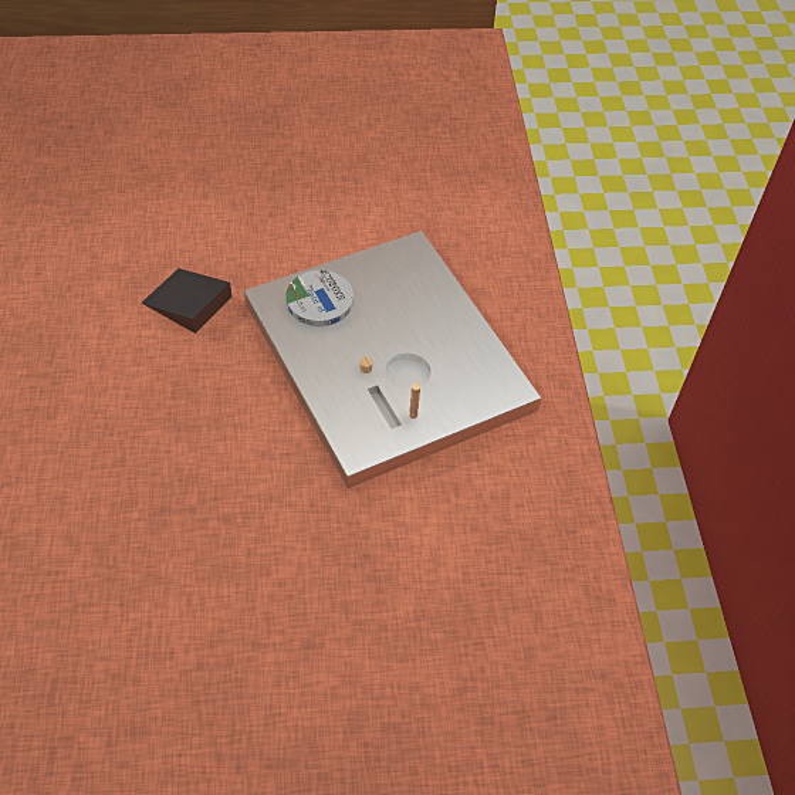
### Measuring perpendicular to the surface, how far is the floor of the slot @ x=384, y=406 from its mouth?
Around 1 centimetre.

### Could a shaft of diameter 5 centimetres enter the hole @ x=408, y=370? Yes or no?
No.

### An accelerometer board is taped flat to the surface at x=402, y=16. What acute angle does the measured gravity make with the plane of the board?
Around 0°.

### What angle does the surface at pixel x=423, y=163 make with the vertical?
Around 90°.

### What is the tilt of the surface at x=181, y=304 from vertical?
Around 72°.

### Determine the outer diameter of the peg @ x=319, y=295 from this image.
Around 5 centimetres.

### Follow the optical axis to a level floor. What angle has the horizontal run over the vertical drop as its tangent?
Around 36°.

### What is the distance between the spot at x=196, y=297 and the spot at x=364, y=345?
Around 14 centimetres.

